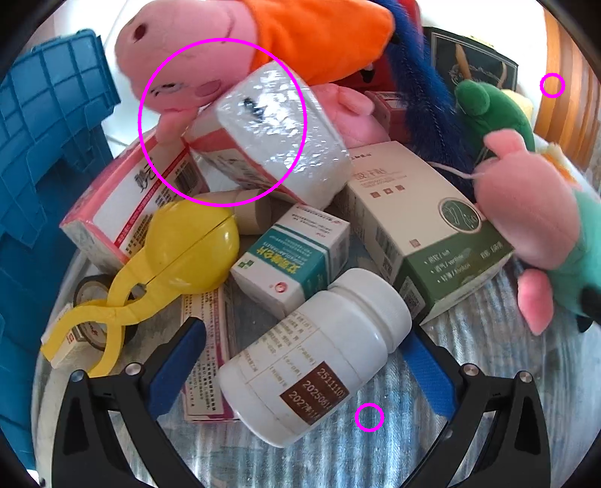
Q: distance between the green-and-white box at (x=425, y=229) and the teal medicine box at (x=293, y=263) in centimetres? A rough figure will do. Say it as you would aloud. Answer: Eight centimetres.
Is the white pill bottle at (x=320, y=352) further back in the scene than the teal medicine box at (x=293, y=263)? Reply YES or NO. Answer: NO.
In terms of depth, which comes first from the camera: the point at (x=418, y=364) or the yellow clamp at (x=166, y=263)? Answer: The point at (x=418, y=364).
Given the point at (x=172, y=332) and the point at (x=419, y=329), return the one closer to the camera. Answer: The point at (x=419, y=329).
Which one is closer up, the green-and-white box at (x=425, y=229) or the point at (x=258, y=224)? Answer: The green-and-white box at (x=425, y=229).
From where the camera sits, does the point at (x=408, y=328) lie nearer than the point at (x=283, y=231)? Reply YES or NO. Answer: YES.
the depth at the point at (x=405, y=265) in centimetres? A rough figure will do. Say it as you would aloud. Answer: Eleven centimetres.
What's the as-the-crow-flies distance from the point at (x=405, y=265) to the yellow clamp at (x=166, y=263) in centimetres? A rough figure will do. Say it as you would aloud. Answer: Twelve centimetres.
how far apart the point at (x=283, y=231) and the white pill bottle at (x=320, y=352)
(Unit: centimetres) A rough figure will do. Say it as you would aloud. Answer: Seven centimetres.
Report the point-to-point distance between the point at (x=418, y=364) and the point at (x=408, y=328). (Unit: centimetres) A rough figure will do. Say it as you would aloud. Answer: Two centimetres.
